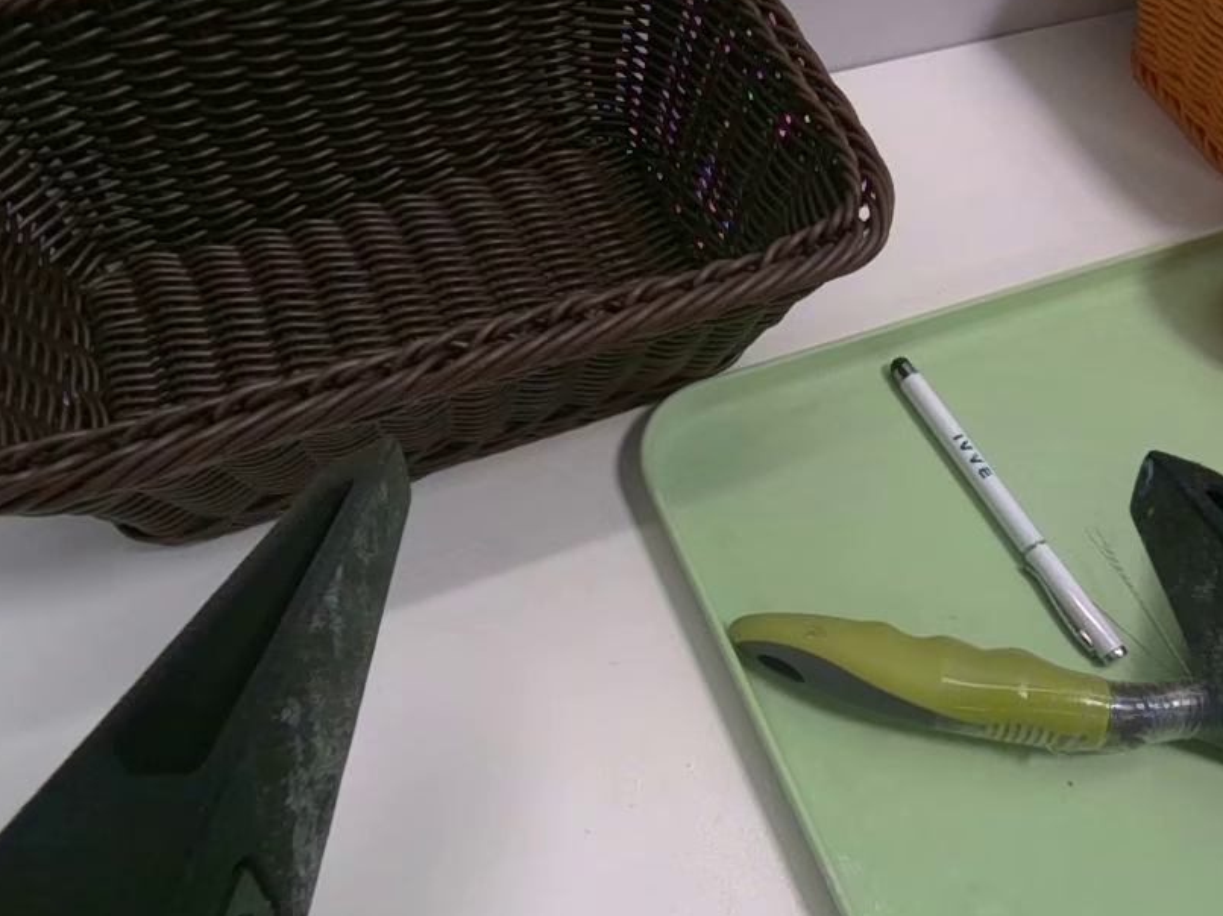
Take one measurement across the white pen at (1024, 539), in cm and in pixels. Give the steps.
True size ≈ 13.7 cm
Opposite edges: (891, 364), (1115, 660)
Apparent size = √((1115 - 891)² + (660 - 364)²) = 371 px
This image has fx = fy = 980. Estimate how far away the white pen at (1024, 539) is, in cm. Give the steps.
Distance from the camera = focal length × true size / apparent size = 980 × 13.7 / 371 = 36.2 cm
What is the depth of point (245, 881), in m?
0.076
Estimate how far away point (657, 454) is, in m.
0.361
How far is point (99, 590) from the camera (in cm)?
32.7
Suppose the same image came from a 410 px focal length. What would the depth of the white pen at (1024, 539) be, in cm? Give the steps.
Distance from the camera = focal length × true size / apparent size = 410 × 13.7 / 371 = 15.1 cm
